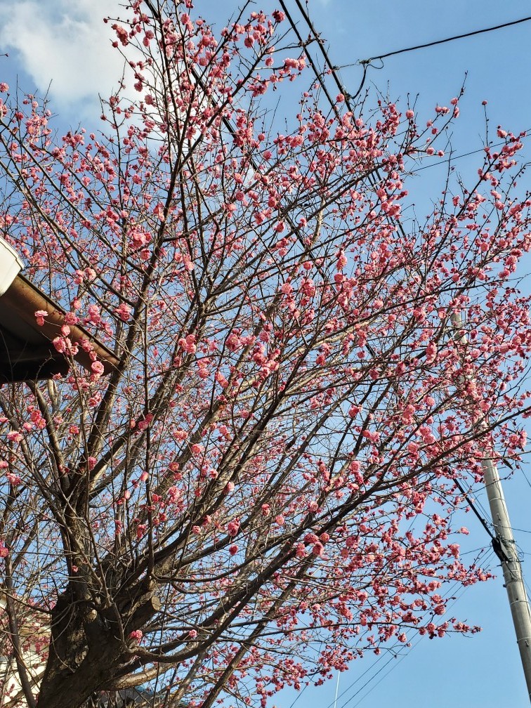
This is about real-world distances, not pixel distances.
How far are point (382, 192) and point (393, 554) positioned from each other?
141 inches

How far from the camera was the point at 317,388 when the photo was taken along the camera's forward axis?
5680mm

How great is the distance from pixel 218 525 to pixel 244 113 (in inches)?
141

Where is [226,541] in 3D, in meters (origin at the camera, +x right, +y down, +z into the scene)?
(-0.32, 1.53, 4.98)

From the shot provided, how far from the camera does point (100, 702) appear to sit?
18.3 ft

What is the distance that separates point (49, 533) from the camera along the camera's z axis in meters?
6.61

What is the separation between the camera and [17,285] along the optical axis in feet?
12.8

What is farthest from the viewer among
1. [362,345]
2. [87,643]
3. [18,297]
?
[362,345]

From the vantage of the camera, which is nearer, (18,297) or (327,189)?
(18,297)

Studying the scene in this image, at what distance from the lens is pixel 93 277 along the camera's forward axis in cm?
486

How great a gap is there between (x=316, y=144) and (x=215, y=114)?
3.86 feet

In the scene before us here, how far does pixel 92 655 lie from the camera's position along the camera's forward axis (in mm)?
4805

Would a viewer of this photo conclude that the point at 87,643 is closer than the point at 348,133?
Yes

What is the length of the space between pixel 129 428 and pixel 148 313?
5.47 feet

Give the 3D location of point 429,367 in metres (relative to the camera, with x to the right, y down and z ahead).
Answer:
(1.51, 0.13, 5.61)

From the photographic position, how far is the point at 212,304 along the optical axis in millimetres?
5250

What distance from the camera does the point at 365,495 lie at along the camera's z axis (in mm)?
4477

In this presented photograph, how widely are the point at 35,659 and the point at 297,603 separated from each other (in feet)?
16.5

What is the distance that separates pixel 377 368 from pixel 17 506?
3.97 meters

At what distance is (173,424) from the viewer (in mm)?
5488

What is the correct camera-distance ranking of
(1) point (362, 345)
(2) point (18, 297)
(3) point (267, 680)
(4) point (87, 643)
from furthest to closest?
(3) point (267, 680)
(1) point (362, 345)
(4) point (87, 643)
(2) point (18, 297)

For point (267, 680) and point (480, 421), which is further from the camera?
point (267, 680)

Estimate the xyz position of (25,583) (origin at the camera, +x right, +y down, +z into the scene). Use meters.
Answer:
(-2.23, 2.13, 5.68)
